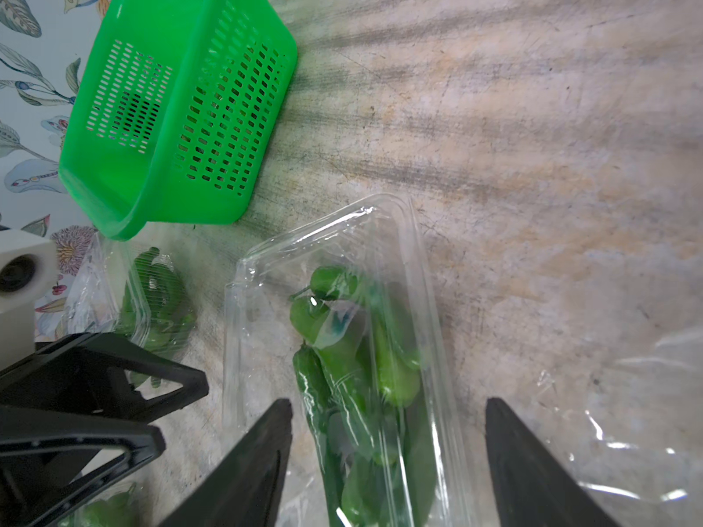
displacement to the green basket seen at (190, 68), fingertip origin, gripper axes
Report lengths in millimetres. Left by 147 millimeters, then up by 104 millimeters, then forward by 187 millimeters
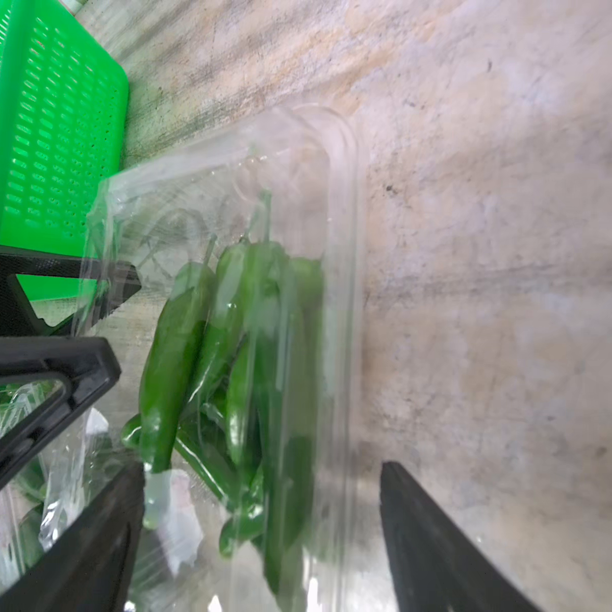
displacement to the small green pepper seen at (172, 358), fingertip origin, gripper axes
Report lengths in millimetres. Left by 36 millimeters, then up by 6 millimeters, then forward by 48 millimeters
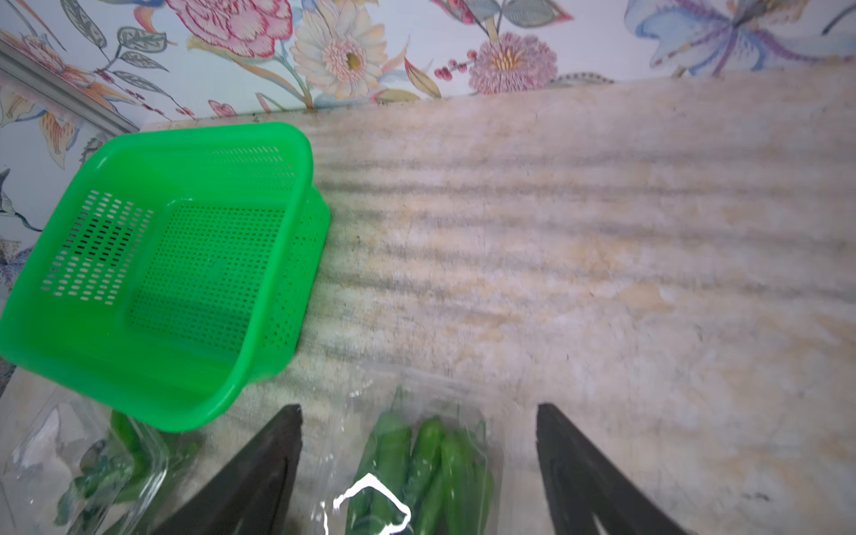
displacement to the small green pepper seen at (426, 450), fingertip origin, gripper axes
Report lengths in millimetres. Right by 5 millimeters, then down by 130 millimeters, then forward by 75 millimeters
